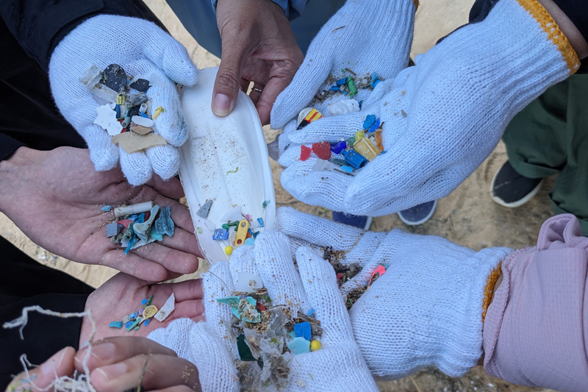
What's the distance to the white knitted glove at (x=408, y=293) from the camera position? A rough figure will do.
around 33 cm
the white knitted glove at (x=408, y=293), width
A rough figure will do.
around 12 cm
